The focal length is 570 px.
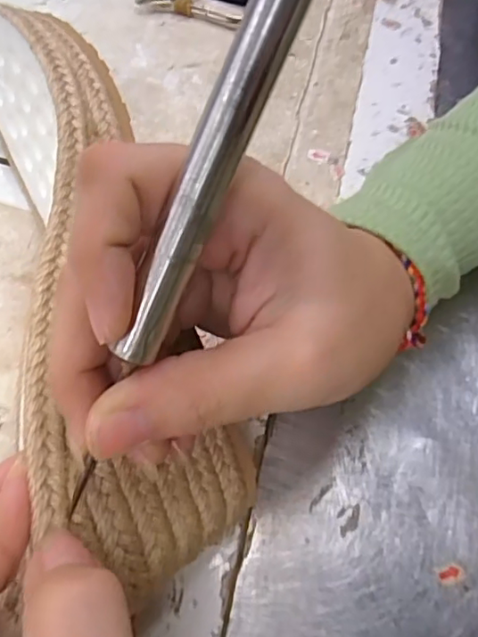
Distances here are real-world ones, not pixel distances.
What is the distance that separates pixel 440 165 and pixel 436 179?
1.3 cm

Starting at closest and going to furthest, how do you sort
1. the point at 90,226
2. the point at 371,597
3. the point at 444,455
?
the point at 90,226, the point at 371,597, the point at 444,455

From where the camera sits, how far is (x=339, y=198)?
0.287 meters

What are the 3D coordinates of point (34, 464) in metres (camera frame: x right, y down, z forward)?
(-0.055, 0.037, 0.157)

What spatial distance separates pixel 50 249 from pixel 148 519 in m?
0.085

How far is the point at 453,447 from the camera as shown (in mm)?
250

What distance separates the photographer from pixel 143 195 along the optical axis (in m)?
0.126

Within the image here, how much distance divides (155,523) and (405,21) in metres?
0.339

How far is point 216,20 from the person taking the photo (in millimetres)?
343

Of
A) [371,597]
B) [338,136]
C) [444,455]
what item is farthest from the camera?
[338,136]

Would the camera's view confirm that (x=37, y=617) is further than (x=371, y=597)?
No

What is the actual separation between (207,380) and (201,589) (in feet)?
0.302

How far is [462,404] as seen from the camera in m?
0.259

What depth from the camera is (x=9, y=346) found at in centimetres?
23.4

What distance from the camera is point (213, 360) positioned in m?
0.148

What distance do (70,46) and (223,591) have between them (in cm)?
20.0

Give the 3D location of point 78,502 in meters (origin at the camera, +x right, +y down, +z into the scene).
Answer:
(-0.043, 0.047, 0.160)

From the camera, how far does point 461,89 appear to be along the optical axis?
14.07 inches

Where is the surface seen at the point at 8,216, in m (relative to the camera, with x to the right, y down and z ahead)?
(-0.112, -0.050, 0.264)

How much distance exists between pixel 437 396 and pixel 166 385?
15.4cm

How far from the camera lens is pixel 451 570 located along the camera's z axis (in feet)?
0.758

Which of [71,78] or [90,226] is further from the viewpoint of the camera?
[71,78]

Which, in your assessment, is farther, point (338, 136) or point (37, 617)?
point (338, 136)
